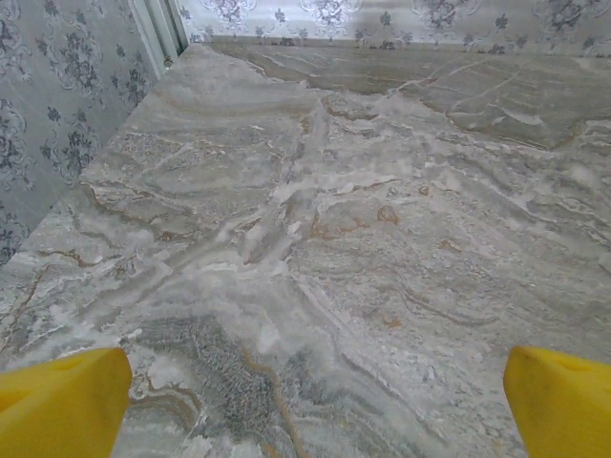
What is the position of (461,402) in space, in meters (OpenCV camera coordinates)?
(0.070, 0.080, 0.171)

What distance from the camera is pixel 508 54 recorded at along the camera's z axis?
0.36 metres

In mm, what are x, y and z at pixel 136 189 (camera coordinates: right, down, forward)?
(-128, -30, 275)

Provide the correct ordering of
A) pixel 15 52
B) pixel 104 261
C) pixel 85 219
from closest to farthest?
1. pixel 104 261
2. pixel 85 219
3. pixel 15 52

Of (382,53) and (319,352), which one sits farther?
(382,53)

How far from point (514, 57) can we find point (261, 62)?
0.817ft

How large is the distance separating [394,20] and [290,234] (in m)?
0.29

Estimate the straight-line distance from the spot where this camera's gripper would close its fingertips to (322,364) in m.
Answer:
0.10

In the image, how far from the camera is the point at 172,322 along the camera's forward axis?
0.21 meters

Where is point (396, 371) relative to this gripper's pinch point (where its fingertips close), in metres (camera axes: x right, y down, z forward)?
(0.041, 0.034, 0.089)

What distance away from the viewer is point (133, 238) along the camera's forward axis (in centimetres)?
24.6

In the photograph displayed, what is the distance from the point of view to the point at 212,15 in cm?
43.3

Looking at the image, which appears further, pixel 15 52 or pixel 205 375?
pixel 15 52

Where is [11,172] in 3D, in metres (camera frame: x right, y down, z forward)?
(-0.239, -0.046, 0.296)

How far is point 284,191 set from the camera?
0.866 ft

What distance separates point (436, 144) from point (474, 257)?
4.11 inches

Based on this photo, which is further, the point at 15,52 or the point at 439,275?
the point at 15,52

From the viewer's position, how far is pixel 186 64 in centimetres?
39.0

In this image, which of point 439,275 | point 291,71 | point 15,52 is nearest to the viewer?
point 439,275

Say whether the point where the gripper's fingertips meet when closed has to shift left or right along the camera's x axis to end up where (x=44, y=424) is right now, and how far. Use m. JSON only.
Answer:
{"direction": "left", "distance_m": 0.049}

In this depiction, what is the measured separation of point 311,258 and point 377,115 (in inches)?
5.97

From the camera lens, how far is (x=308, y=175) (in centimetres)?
27.3

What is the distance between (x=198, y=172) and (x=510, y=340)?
231 millimetres

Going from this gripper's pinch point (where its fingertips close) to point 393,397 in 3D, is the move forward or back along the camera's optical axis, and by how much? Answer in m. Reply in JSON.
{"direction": "forward", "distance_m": 0.082}

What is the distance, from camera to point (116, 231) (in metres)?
0.25

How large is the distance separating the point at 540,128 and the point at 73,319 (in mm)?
350

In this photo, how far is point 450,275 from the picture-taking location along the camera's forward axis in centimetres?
21.4
